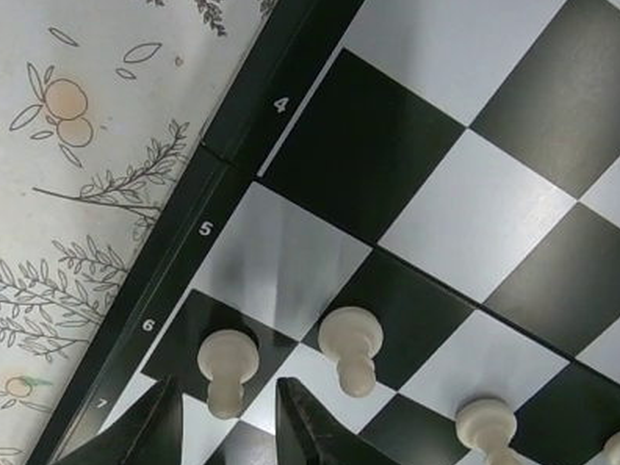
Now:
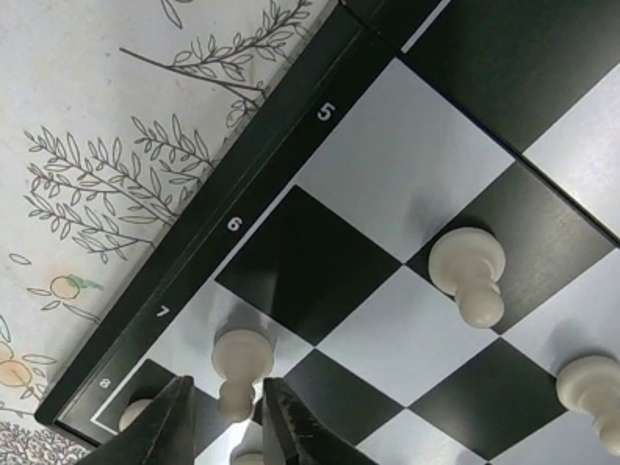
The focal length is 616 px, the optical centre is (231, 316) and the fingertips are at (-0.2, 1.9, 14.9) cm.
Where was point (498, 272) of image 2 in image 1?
[376, 344]
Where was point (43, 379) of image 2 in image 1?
out of view
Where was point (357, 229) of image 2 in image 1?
[254, 318]
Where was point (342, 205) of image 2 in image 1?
[236, 301]
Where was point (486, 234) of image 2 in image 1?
[362, 310]
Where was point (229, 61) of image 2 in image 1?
[126, 188]
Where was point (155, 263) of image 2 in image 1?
[92, 357]
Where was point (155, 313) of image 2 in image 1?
[97, 404]
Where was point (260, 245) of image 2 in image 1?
[173, 340]
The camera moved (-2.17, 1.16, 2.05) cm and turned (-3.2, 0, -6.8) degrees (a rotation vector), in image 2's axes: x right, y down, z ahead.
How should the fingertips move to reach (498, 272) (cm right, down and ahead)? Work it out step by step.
Match in image 1: (376, 344)
Lens distortion: small
With the camera's turn undone = (376, 344) rotated by (3.2, 0, 6.8) degrees = (373, 327)
Parallax in x = 373 - 498 = -125 px
Pixels from centre = 373 - 231 = 142 px
Depth = (focal length · move right - pixels from centre · move ahead) / parallax = (616 · (-2.17) - 142 · 2.05) / (-125) = (-1336.72 - 291.1) / (-125) = -1627.82 / (-125) = 13.0 cm
Right of the camera = (x - centre x) · depth / focal length = (498 - 231) · 13.0 / 616 = 5.6 cm
Down from the camera = (y - centre y) · depth / focal length = (272 - 316) · 13.0 / 616 = -0.9 cm
From the fingertips = (right, down, depth) - fingertips = (5.6, -0.9, 13.0) - (-0.2, 1.9, 14.9) = (5.8, -2.8, -1.9) cm
Between the fingers? no
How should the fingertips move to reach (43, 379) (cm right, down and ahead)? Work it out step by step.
Match in image 1: out of view, so can't triangulate
Depth by eye ≈ 19.8 cm
Right of the camera = (x - centre x) · depth / focal length = (43 - 231) · 19.8 / 616 = -6.0 cm
Down from the camera = (y - centre y) · depth / focal length = (379 - 316) · 19.8 / 616 = 2.0 cm
From the fingertips = (right, down, depth) - fingertips = (-6.0, 2.0, 19.8) - (-0.2, 1.9, 14.9) = (-5.8, 0.1, 4.9) cm
Between the fingers? no
